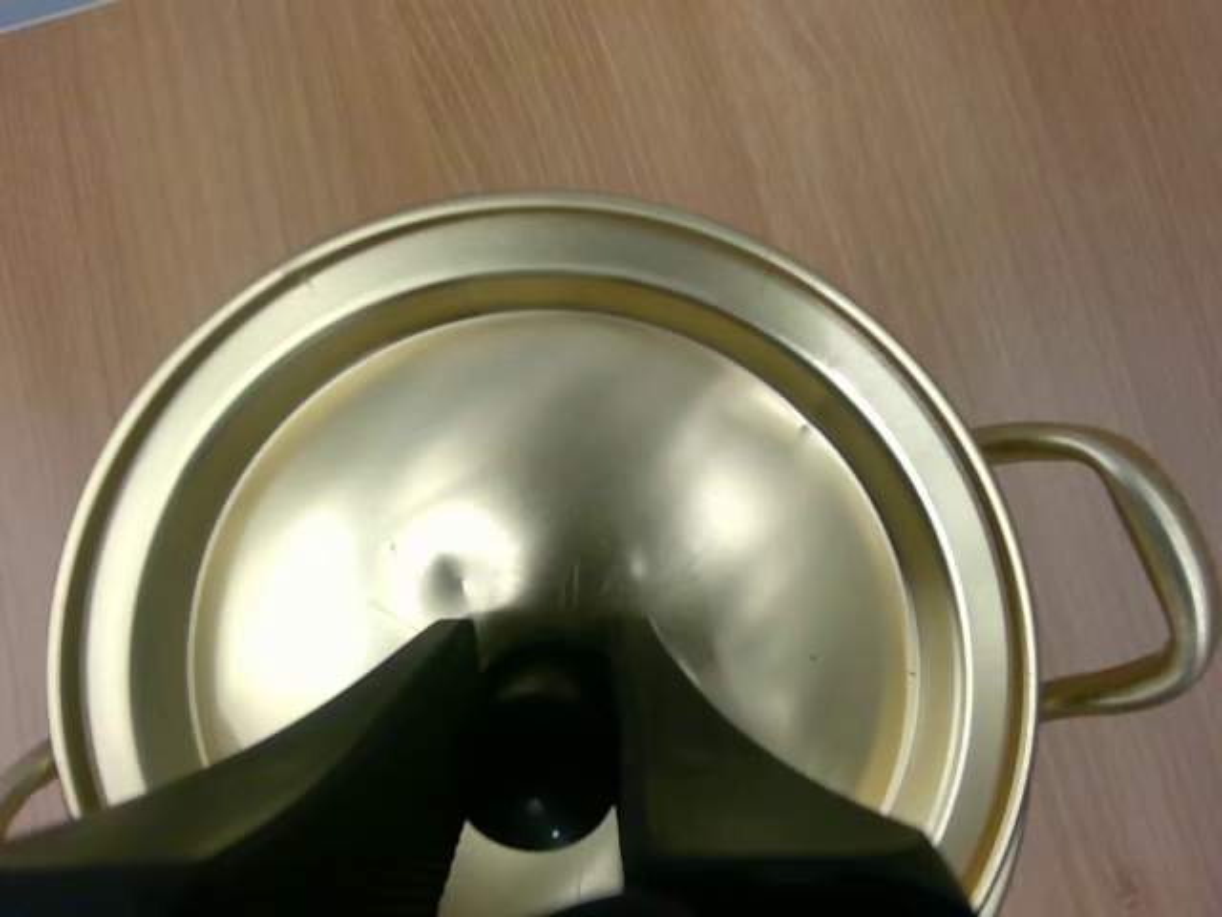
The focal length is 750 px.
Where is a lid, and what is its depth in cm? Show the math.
Position in the image: (524, 415)
Edge pixels: (92, 480), (1018, 572)
Apparent span = √((1018 − 92)² + (572 − 480)²) = 931 px
Real span ≈ 16.8 cm
Distance from the camera = focal length × real span ÷ apparent span = 750 × 16.8 ÷ 931 = 13.5 cm
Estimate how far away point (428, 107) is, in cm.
23.3
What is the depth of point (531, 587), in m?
0.14
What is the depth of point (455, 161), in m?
0.23
